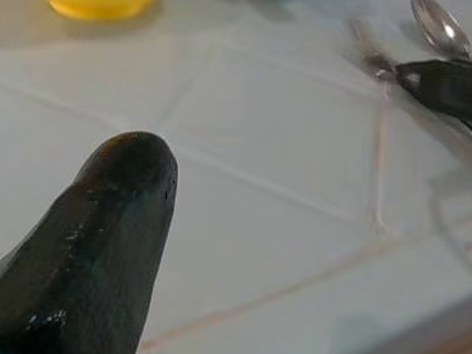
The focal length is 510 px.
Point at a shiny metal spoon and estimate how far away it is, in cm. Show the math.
Location: (443, 33)
Endpoints: (426, 40), (451, 15)
Apparent size = sqrt((451 - 426)**2 + (40 - 15)**2) = 35 px
Actual size ~ 2.6 cm
Distance = focal length * actual size / apparent size = 510 * 2.6 / 35 = 37.9 cm
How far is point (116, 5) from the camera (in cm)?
30.5
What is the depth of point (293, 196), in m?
0.23
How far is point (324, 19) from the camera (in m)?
0.39
